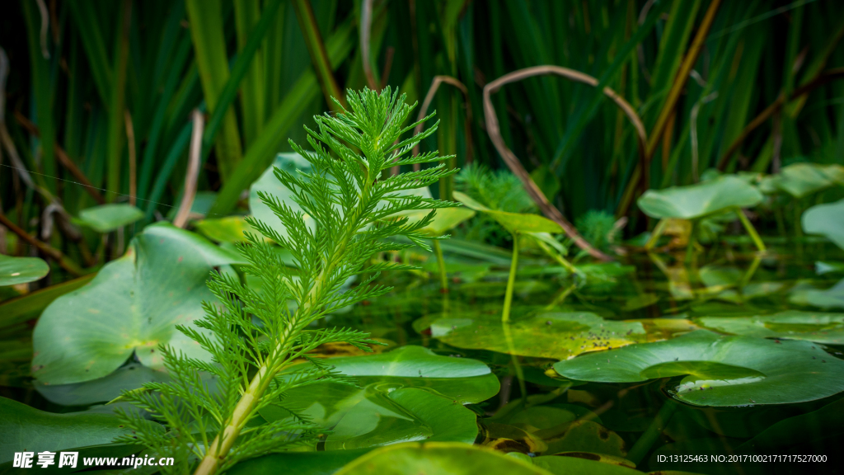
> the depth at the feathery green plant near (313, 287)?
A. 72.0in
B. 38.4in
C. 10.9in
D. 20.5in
C
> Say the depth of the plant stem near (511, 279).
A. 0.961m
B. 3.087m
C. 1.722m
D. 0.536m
D
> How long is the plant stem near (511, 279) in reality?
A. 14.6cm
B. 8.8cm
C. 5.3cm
B
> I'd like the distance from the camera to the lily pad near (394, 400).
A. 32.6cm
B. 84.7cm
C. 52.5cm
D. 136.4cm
A
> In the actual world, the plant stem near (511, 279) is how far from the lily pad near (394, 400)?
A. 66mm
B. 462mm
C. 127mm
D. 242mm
D
